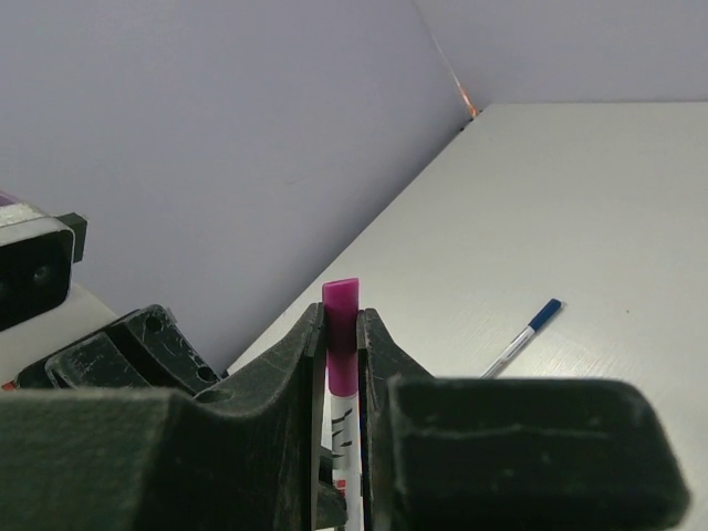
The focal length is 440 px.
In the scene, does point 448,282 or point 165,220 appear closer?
point 448,282

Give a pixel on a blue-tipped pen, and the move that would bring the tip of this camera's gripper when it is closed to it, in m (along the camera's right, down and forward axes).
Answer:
[523, 334], offset (0.174, 0.060, 0.309)

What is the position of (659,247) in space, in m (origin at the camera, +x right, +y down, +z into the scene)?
(0.309, -0.016, 0.447)

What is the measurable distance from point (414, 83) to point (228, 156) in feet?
1.24

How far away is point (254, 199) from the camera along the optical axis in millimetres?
730

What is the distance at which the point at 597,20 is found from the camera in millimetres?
565

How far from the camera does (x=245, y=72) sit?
2.175ft

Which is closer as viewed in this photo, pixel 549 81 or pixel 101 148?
pixel 101 148

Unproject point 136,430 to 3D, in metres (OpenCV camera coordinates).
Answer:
(-0.017, 0.013, 0.032)

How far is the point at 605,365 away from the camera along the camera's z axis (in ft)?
1.31

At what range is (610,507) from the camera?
2.9cm

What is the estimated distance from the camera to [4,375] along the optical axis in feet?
0.55

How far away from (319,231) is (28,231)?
2.136 feet

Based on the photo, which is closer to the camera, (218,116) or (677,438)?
(677,438)

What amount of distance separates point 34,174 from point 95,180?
0.07 metres

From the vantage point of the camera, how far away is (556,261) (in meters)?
0.51

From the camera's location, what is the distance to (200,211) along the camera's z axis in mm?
692

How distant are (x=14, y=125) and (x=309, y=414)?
65.0cm
